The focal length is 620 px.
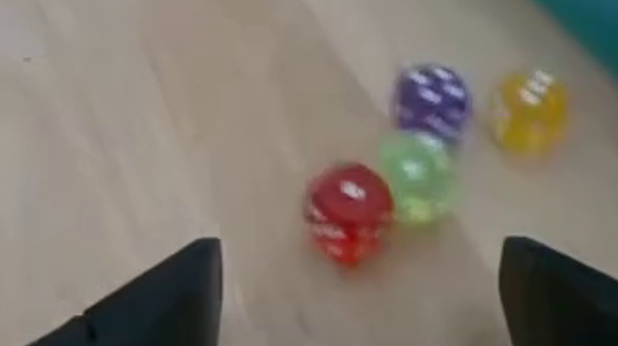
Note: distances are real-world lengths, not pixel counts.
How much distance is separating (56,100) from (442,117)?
9.3 centimetres

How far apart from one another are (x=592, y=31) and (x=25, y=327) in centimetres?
15.5

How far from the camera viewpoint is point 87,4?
0.18 metres

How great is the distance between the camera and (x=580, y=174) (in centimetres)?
14.3

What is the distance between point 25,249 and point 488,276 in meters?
0.09

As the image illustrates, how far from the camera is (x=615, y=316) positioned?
0.244ft

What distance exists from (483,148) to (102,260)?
0.09 metres

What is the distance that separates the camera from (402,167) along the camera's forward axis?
0.13m

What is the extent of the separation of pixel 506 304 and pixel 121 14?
0.13 m

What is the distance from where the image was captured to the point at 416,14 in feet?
0.59

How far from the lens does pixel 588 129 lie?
0.499 ft

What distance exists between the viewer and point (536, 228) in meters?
0.13

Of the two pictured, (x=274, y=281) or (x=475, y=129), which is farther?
(x=475, y=129)

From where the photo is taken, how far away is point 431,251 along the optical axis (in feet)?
0.42

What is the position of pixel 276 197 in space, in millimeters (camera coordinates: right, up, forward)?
(-7, -5, 135)

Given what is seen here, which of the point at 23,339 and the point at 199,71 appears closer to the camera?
the point at 23,339

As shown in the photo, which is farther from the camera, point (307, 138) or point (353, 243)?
point (307, 138)

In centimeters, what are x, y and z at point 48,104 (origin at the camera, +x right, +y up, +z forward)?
(-6.4, 1.7, 15.1)

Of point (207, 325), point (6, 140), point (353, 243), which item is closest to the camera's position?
point (207, 325)

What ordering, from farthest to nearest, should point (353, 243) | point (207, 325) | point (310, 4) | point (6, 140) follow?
point (310, 4)
point (6, 140)
point (353, 243)
point (207, 325)

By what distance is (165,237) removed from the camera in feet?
0.42

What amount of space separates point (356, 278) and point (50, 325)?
5.9cm

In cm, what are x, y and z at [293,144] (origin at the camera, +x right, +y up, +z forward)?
(-0.4, 0.7, 14.5)
